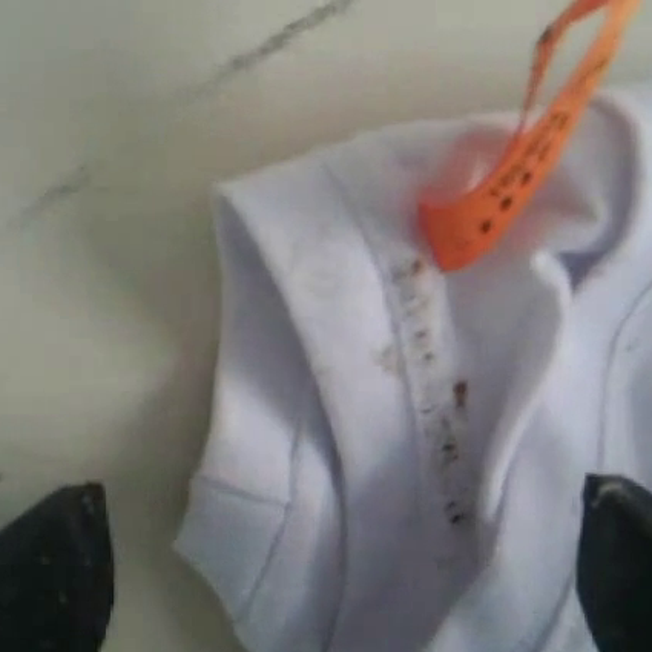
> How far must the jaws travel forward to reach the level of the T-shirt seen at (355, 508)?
1.4 cm
